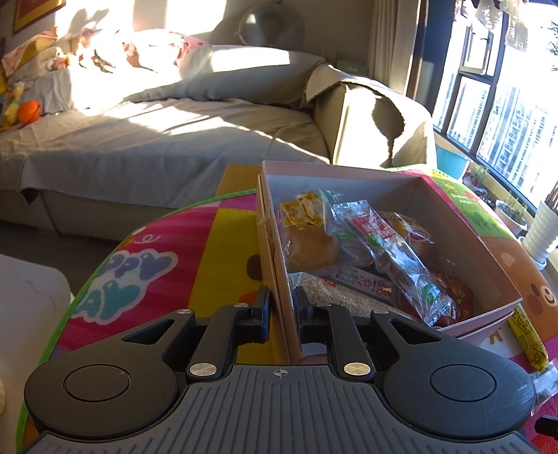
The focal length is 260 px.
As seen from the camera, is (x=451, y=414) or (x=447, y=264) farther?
(x=447, y=264)

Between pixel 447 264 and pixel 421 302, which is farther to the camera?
pixel 447 264

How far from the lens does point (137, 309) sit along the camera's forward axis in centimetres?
17.1

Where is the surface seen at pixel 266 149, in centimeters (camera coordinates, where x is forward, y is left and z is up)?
(68.5, 3.6, 22.0)

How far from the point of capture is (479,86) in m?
2.020

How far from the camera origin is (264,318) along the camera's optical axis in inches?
3.79

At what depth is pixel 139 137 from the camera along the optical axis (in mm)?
670

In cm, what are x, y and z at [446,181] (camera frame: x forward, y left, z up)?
(47.2, -35.5, 10.6)

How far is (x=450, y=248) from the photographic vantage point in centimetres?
22.4

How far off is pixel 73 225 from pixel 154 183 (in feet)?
1.562

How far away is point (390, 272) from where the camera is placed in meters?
0.182

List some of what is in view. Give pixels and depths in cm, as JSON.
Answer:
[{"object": "pink cardboard box", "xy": [394, 178], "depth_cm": 27.6}, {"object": "grey-covered sofa", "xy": [157, 115], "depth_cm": 80.3}]

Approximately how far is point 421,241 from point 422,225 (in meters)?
0.059

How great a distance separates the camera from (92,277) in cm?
20.0

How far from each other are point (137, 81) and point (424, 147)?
1.264 metres

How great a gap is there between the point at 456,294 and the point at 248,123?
784 mm

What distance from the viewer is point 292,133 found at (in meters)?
0.781

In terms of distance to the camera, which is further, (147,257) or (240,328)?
(147,257)
